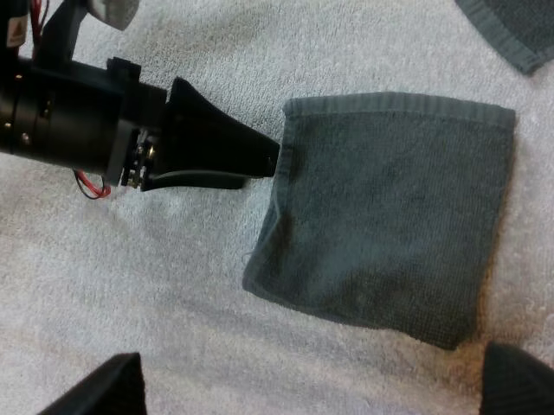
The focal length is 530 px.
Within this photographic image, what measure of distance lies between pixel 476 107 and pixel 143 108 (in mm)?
194

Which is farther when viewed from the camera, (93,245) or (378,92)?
(93,245)

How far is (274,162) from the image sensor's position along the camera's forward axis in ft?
1.123

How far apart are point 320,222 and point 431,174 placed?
78 millimetres

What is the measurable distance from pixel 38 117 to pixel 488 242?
0.255 metres

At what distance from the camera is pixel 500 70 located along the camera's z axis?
0.342m

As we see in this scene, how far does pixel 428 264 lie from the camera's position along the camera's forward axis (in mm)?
326

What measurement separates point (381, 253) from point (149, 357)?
188 mm

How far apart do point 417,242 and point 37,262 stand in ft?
1.023

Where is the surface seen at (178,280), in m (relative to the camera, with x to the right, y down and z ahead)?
(-0.078, 0.048, 0.393)

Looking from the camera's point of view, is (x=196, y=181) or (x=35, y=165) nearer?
(x=196, y=181)

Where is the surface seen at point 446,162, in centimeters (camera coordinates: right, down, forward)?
(9.7, -3.2, 31.6)

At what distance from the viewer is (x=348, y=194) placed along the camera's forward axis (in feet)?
1.133

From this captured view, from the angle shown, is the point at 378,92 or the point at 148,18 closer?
the point at 378,92

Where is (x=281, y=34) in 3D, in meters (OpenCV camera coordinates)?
(-0.001, -0.139, 0.405)

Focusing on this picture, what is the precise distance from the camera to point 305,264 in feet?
1.149

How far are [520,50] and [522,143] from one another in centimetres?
6.2

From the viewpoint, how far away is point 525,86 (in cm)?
33.4

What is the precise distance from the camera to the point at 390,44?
37.2 centimetres

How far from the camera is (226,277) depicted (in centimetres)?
38.0

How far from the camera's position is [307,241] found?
35.4 cm
